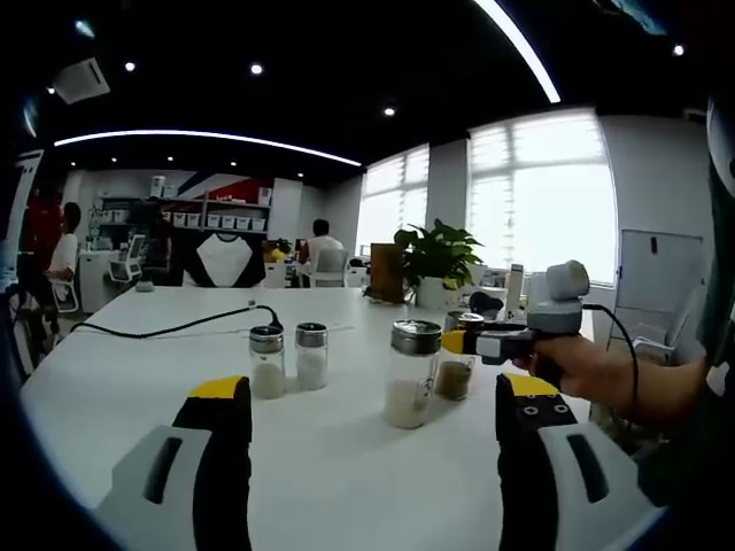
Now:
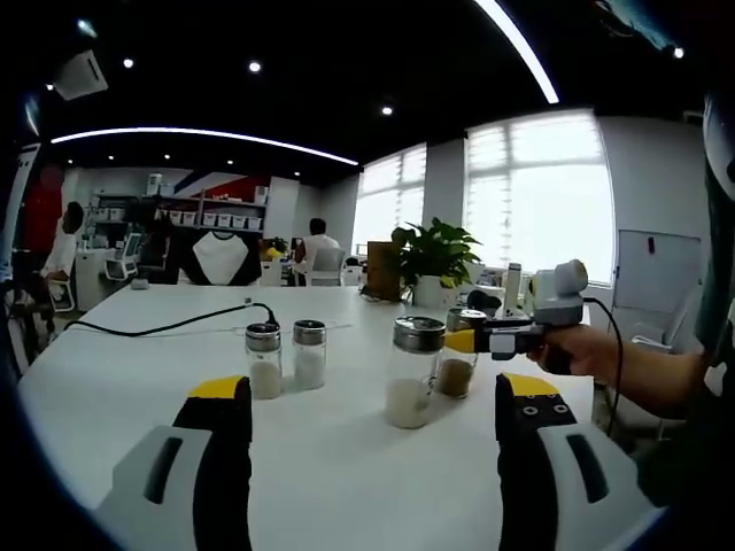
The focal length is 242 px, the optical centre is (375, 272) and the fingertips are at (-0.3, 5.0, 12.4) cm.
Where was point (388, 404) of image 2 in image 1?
[387, 405]
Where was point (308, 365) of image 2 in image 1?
[310, 367]
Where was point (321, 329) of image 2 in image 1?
[323, 331]
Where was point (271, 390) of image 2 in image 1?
[274, 391]
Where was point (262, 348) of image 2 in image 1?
[265, 350]
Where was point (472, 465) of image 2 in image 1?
[471, 465]
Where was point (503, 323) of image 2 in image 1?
[500, 326]
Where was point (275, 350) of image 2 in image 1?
[278, 352]
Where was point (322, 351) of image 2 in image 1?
[323, 353]
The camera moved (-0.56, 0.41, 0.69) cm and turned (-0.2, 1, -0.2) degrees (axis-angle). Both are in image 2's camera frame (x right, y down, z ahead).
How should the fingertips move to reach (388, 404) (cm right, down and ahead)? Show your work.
Match in image 1: (387, 405)
Lens distortion: too large to triangulate
Depth by eye ≈ 23.8 cm
Right of the camera ≈ 1.4 cm
Down from the camera ≈ 14.5 cm
Offset = (right, down, depth) − fingertips = (1.4, 14.5, 23.8) − (-0.3, 5.0, 12.4) = (1.7, 9.5, 11.4) cm
If I closed now, would that point be between the fingertips? no
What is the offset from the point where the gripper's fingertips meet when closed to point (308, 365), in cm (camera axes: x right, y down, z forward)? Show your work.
Match in image 1: (310, 367)
Lens distortion: small
Without the rotation = (310, 367) rotated by (0.2, -1, 0.2) degrees = (305, 366)
Disparity in x = 305 − 308 = -3 px, too small to triangulate
Depth by eye ≈ 28.8 cm
Right of the camera ≈ -8.7 cm
Down from the camera ≈ 12.0 cm
Offset = (right, down, depth) − fingertips = (-8.7, 12.0, 28.8) − (-0.3, 5.0, 12.4) = (-8.4, 7.0, 16.4) cm
If I closed now, would that point be between the fingertips? no
